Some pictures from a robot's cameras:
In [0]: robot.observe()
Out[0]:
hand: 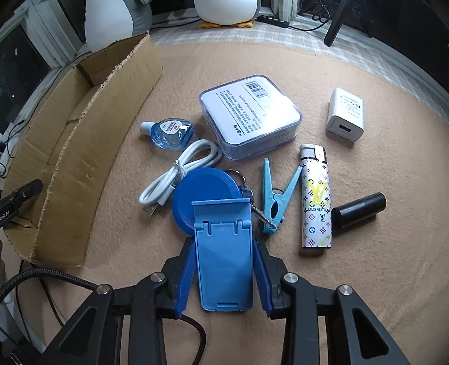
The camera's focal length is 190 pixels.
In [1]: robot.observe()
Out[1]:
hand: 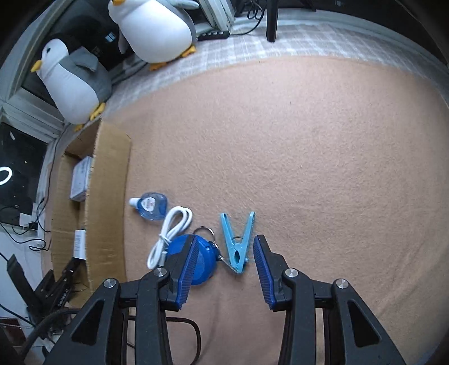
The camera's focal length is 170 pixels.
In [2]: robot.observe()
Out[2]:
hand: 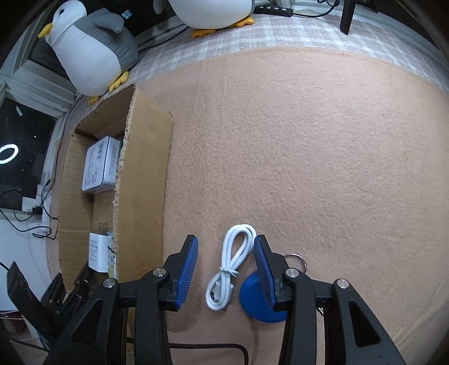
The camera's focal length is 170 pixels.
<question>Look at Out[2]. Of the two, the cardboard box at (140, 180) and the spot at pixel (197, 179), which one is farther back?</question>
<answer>The spot at pixel (197, 179)</answer>
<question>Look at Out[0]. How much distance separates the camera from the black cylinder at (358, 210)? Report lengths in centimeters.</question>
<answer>Around 11.1 cm</answer>
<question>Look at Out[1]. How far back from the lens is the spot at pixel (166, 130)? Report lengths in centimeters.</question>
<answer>Around 21.0 cm</answer>
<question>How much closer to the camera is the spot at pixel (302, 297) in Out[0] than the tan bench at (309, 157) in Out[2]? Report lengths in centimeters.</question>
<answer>6.7 cm</answer>
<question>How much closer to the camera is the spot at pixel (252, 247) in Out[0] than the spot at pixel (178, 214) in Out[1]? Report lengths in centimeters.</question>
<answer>6.5 cm</answer>
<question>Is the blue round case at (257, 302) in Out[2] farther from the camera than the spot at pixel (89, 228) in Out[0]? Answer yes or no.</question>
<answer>No</answer>
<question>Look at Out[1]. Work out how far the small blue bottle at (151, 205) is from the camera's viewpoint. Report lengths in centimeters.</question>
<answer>Around 17.1 cm</answer>
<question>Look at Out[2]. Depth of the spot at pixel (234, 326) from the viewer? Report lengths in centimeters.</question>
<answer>Around 12.9 cm</answer>
